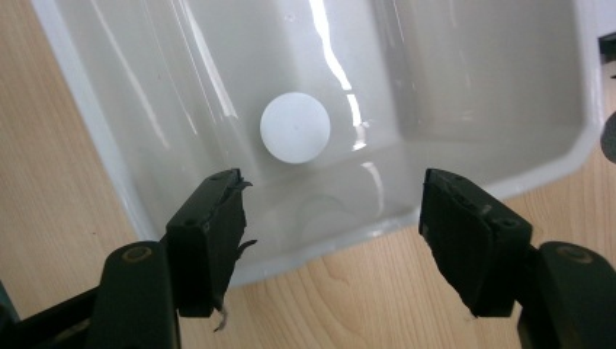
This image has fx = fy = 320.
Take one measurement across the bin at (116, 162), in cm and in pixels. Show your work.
Real span ≈ 18.5 cm
Opposite edges: (93, 143), (594, 143)
Span in pixels = 594 - 93 = 501 px
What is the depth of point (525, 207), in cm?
26.1
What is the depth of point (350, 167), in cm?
23.3
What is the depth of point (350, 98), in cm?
23.2
